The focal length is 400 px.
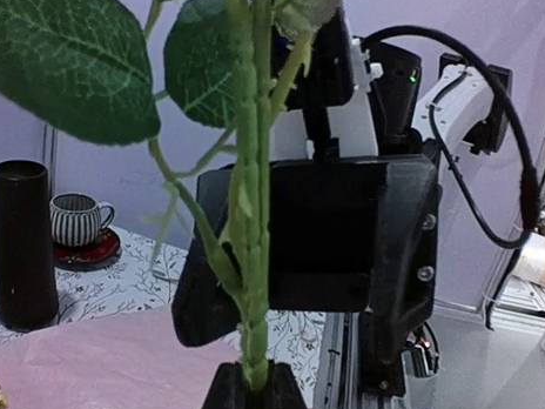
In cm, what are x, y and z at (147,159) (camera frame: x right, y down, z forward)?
(-25.9, -9.2, 79.9)

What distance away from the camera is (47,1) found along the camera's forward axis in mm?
59

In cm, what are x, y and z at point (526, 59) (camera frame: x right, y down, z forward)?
(47.3, -25.6, 60.2)

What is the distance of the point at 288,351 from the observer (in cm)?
55.6

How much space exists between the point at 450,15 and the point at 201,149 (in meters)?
0.53

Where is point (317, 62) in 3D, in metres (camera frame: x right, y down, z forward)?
(0.018, -0.054, 0.147)

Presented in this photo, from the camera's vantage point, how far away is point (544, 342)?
0.63 m

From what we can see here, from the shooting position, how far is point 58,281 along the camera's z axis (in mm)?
564

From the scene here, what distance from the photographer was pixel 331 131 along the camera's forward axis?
6.82 inches

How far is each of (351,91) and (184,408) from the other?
404mm

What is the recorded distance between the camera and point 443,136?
32.6cm

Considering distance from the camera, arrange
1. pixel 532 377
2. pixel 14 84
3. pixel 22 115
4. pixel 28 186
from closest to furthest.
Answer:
pixel 14 84, pixel 28 186, pixel 532 377, pixel 22 115

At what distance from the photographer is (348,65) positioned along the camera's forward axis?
5.76 inches

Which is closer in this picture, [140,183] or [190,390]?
[190,390]

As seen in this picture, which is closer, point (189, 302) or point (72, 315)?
point (189, 302)

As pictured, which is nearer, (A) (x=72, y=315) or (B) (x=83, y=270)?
(A) (x=72, y=315)

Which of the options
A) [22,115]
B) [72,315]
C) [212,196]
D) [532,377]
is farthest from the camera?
[22,115]

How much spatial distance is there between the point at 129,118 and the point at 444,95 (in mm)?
371

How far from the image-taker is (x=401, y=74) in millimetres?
219

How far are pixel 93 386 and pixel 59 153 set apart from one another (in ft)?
2.03

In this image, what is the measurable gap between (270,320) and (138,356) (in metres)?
0.23

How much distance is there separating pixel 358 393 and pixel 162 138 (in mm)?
582

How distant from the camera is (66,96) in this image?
62mm
